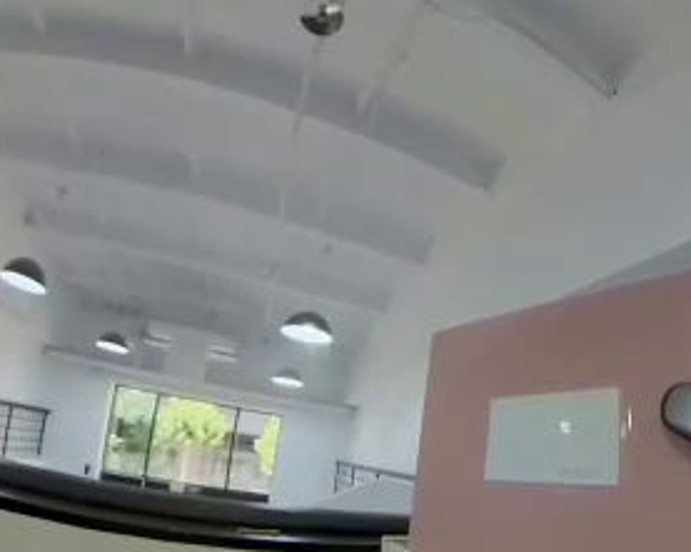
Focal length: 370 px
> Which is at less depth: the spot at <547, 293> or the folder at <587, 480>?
The folder at <587, 480>.
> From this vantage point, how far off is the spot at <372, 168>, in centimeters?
About 374.0 cm.
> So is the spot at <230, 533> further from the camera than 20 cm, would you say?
Yes.
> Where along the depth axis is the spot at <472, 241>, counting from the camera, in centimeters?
About 351.7 cm.
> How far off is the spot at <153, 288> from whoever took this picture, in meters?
About 6.093 m.
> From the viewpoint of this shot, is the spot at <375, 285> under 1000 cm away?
Yes.
